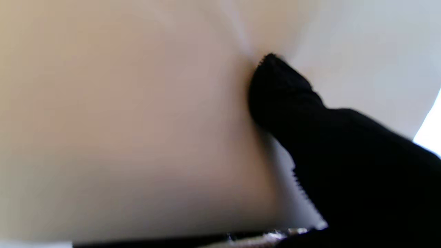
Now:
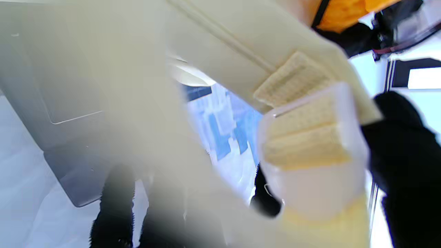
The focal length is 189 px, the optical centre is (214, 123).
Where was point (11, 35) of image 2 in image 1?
out of view
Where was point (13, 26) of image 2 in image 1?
out of view
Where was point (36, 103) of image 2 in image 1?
out of view
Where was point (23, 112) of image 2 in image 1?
out of view
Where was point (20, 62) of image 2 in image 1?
out of view
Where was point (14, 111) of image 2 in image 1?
out of view
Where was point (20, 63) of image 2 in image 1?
out of view
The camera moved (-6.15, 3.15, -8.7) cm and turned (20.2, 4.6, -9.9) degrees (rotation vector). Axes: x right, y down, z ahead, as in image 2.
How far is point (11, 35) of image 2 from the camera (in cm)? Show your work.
Same point in image 1: out of view, so can't triangulate
Depth ≈ 35.0 cm
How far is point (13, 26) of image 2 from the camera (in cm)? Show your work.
Same point in image 1: out of view, so can't triangulate
Depth ≈ 35.0 cm
